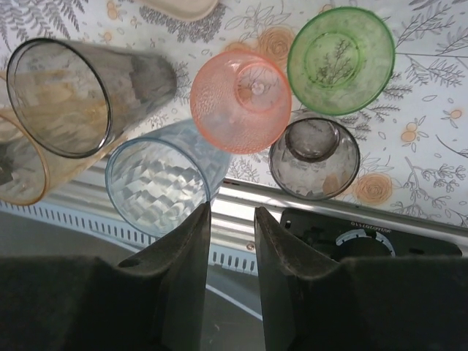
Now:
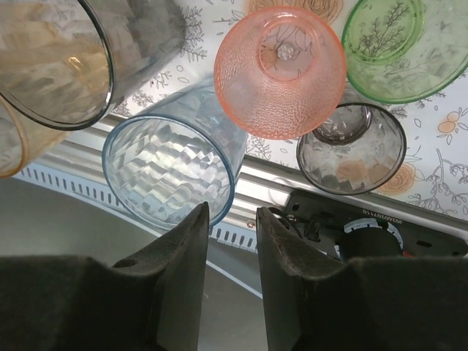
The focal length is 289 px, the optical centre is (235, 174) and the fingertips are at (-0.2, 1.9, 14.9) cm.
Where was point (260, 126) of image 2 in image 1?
[234, 145]
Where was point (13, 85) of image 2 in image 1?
[40, 129]
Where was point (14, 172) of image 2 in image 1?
[37, 200]
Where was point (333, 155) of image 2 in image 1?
[310, 170]
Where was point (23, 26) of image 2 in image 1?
[49, 87]
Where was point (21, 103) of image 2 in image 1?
[45, 141]
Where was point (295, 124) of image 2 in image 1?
[262, 141]
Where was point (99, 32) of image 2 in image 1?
[99, 81]
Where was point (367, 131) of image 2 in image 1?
[338, 147]
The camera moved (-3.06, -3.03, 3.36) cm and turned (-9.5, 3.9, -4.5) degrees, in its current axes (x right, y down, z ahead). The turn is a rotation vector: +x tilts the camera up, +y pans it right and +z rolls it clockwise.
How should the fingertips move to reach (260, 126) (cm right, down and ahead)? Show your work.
Same point in image 1: (234, 145)
Lens distortion: small
With the camera's turn undone = (234, 145) rotated by (9.5, -3.9, 4.5) degrees = (218, 94)
Disparity in x = 218 - 260 = -42 px
Pixels from centre = 218 - 235 = -17 px
Depth = (focal length * move right - pixels from centre * move ahead) / disparity = (289 * (-3.06) - (-17) * 3.36) / (-42) = (-884.34 - (-57.12)) / (-42) = -827.22 / (-42) = 19.7 cm
Right of the camera = (x - centre x) * depth / focal length = (260 - 235) * 19.7 / 289 = 1.7 cm
Down from the camera = (y - centre y) * depth / focal length = (126 - 174) * 19.7 / 289 = -3.3 cm
Offset = (right, down, depth) - fingertips = (1.7, -3.3, 19.7) - (-0.2, 1.9, 14.9) = (1.9, -5.2, 4.8) cm
Between the fingers? no
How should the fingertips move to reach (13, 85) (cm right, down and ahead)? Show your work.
Same point in image 1: (40, 129)
Lens distortion: small
With the camera's turn undone = (40, 129) rotated by (9.5, -3.9, 4.5) degrees = (6, 57)
Disparity in y = 57 - 85 = -28 px
Pixels from centre = 57 - 174 = -117 px
Depth = (focal length * move down - pixels from centre * move ahead) / disparity = (289 * (-3.03) - (-117) * 3.36) / (-28) = (-875.67 - (-393.12)) / (-28) = -482.55 / (-28) = 17.2 cm
Right of the camera ≈ -13.4 cm
Down from the camera ≈ -5.3 cm
Offset = (right, down, depth) - fingertips = (-13.4, -5.3, 17.2) - (-0.2, 1.9, 14.9) = (-13.2, -7.2, 2.3) cm
Between the fingers? no
